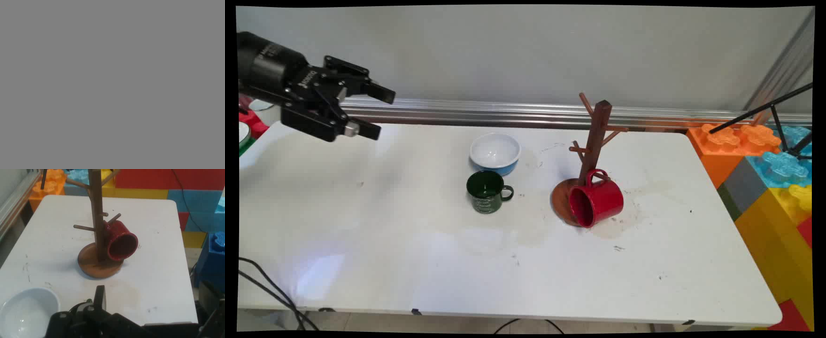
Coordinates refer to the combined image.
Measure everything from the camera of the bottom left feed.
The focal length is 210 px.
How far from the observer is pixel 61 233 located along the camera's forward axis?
30.73 inches

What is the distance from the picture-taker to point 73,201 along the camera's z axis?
0.922 meters

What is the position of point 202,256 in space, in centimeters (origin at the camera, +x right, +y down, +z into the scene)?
(53.2, 2.1, 127.2)

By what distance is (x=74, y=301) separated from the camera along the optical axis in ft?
1.943

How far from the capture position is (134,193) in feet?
4.009

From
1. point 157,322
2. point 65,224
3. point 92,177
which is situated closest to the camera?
point 92,177

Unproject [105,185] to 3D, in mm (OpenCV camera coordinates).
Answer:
(-38, -378, 1201)

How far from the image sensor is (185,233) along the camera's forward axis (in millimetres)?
1478

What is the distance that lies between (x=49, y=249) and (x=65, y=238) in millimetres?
71

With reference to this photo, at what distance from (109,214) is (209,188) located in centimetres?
67.4

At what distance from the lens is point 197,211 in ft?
4.329

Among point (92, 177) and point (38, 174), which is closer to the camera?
point (92, 177)

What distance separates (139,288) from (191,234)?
101.0 cm

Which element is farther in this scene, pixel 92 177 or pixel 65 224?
pixel 65 224

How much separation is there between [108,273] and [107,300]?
8.8cm

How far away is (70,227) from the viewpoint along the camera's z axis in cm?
80.7

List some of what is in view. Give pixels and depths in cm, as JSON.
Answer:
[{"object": "mug tree", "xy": [97, 221], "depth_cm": 55.4}, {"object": "white bowl", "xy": [28, 311], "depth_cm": 55.4}, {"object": "red mug", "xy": [121, 242], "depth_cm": 66.4}]

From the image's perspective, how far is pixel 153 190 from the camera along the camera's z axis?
120.0 centimetres
